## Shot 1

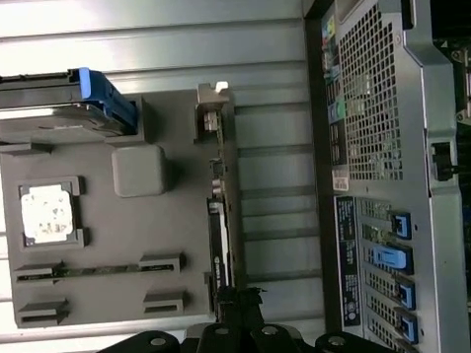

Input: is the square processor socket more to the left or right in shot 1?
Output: left
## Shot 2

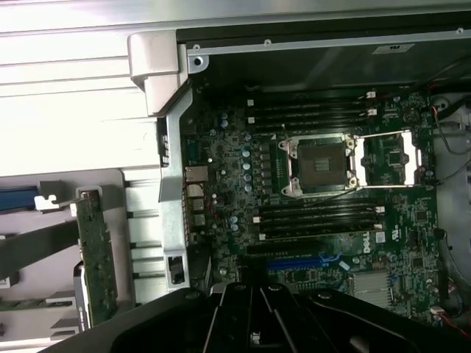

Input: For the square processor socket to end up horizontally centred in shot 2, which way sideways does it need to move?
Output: left
